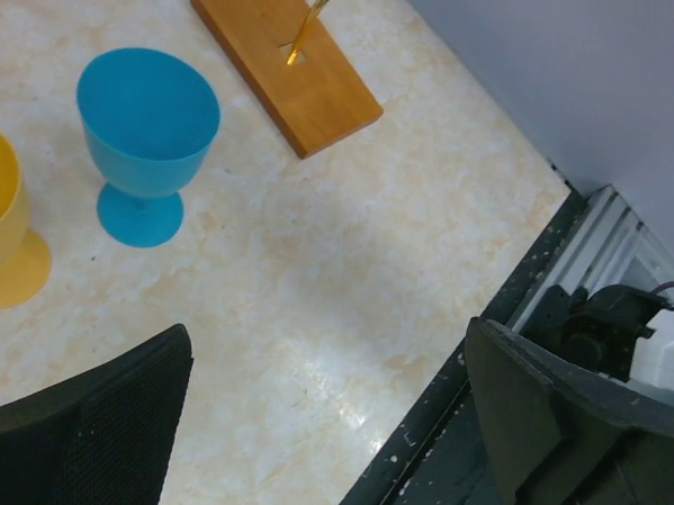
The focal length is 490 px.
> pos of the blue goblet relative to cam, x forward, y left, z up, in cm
(35.5, 13.6, 12.0)
